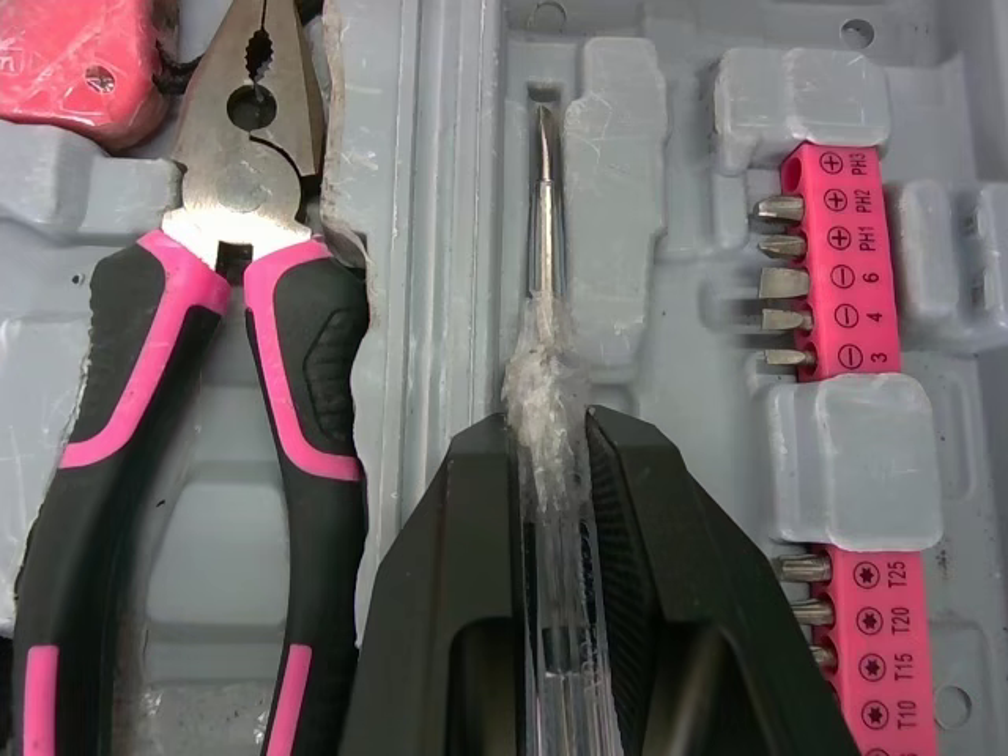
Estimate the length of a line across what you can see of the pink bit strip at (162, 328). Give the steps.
True size ≈ 3.6 cm
Edge pixels: (120, 447), (189, 253)
Apparent size = √((189 − 120)² + (447 − 253)²) = 206 px
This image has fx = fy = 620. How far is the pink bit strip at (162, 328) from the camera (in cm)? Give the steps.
Distance from the camera = focal length × true size ÷ apparent size = 620 × 3.6 ÷ 206 = 10.8 cm
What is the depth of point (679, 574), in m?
0.063
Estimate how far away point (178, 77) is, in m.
0.127
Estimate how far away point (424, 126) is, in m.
0.114
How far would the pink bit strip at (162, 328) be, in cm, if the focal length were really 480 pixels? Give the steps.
Distance from the camera = focal length × true size ÷ apparent size = 480 × 3.6 ÷ 206 = 8.4 cm
